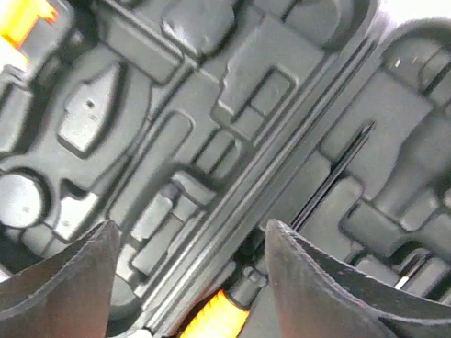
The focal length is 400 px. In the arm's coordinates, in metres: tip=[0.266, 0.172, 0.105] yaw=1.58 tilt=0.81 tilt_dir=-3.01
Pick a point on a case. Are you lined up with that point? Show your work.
Case: at (214, 71)
Going straight down, the gripper lands at: (208, 204)
Error right in the picture: about 0.002 m
Error up in the picture: about 0.074 m
Picture right, in the arm's axes = (cos(yaw), sin(yaw)) = (cos(1.58), sin(1.58)) = (-0.009, 1.000)
Picture up, in the arm's axes = (-sin(yaw), cos(yaw)) = (-1.000, -0.009)
Move = error right * picture right + error up * picture up = 0.002 * (-0.009, 1.000) + 0.074 * (-1.000, -0.009) = (-0.074, 0.001) m
New position = tip + move = (0.266, 0.172) + (-0.074, 0.001) = (0.192, 0.173) m
Distance to move = sqrt((-0.074)^2 + 0.001^2) = 0.074 m
Lined up (within 0.02 m)? 0.074 >= 0.02, so no
